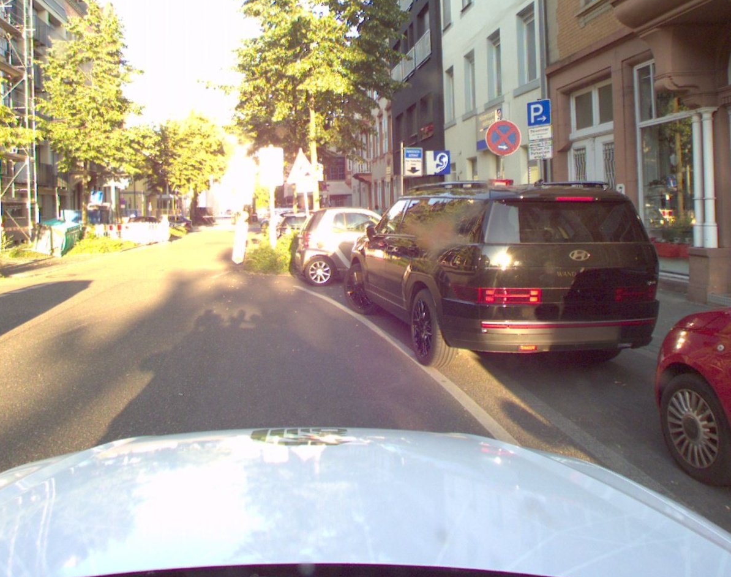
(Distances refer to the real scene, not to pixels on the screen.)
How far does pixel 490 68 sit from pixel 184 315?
42.7ft

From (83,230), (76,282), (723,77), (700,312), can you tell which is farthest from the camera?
(83,230)

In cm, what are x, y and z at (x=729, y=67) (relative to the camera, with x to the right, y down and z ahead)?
(501, -309, 865)

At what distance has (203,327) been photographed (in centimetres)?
750

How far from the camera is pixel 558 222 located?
6.18 meters

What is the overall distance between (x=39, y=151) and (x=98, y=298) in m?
28.0

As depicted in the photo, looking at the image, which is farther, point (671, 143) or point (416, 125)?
point (416, 125)

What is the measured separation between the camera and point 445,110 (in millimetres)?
21794

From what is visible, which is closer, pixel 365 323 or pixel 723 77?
pixel 365 323

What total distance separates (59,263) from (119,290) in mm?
9238

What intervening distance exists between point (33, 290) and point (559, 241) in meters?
10.5

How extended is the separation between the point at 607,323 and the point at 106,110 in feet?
77.6

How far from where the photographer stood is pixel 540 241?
16.6 feet

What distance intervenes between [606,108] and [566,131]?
4.44ft

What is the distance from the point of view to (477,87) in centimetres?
1836

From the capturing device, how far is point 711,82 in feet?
28.6

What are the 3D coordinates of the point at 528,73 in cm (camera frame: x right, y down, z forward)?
(414, -553, 1546)

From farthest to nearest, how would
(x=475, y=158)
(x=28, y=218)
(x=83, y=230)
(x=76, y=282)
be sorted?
1. (x=28, y=218)
2. (x=83, y=230)
3. (x=475, y=158)
4. (x=76, y=282)

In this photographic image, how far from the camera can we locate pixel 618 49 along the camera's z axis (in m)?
11.1

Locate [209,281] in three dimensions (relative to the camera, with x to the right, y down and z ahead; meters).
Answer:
(-3.36, -0.14, 12.39)

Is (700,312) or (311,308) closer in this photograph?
(700,312)

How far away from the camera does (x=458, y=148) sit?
20593 millimetres

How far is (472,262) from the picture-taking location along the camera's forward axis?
16.3 ft
